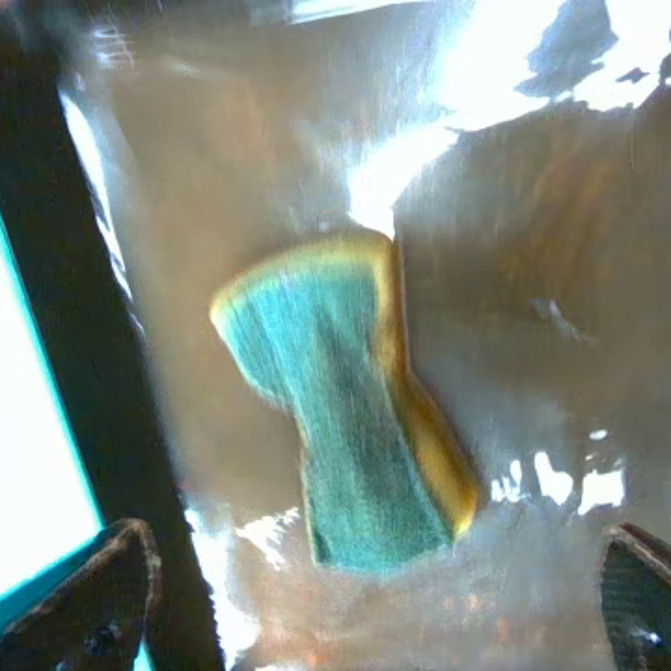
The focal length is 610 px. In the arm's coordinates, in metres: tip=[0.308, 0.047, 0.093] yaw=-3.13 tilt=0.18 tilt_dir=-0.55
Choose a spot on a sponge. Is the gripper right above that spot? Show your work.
Sponge: pixel (340, 420)
Spot straight below the gripper: (422, 341)
Gap right in the image ≈ -0.021 m
Gap up in the image ≈ -0.016 m
Image right, in the arm's axes = (cos(yaw), sin(yaw)) = (cos(-3.13), sin(-3.13)) = (-1.000, -0.012)
Image up, in the arm's axes = (-sin(yaw), cos(yaw)) = (0.012, -1.000)
Move = gap right × image right + gap up × image up = -0.021 × (-1.000, -0.012) + (-0.016) × (0.012, -1.000) = (0.021, 0.016) m
Target = tip + move = (0.308, 0.047) + (0.021, 0.016) = (0.329, 0.063) m
Distance to move = √(0.021² + 0.016²) = 0.026 m
Lined up (within 0.02 m)? 0.026 ≥ 0.02, so no
